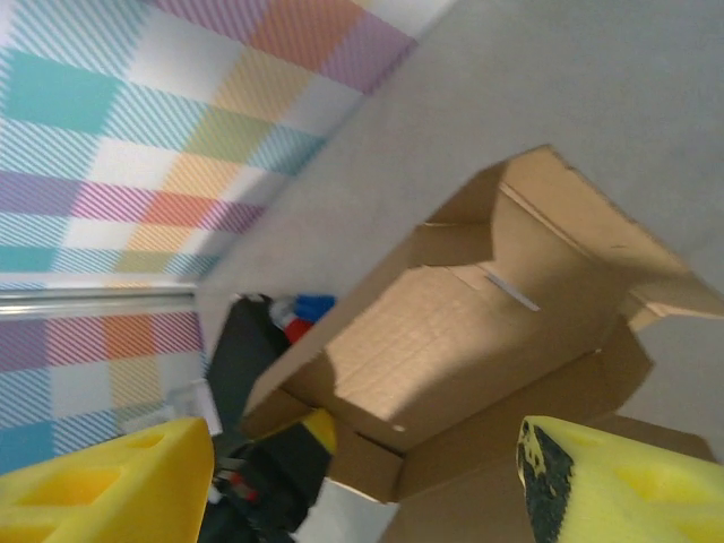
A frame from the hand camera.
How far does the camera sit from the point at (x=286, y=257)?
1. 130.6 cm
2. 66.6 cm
2
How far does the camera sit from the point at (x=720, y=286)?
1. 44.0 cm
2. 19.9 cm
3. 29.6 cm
3
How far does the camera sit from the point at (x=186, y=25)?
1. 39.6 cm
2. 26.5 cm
1
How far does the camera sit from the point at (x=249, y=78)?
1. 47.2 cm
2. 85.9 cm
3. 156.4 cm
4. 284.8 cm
1
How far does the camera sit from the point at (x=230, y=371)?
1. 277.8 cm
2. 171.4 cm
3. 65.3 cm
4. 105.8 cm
3
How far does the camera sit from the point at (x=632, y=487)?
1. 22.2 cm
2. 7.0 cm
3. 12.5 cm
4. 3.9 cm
2
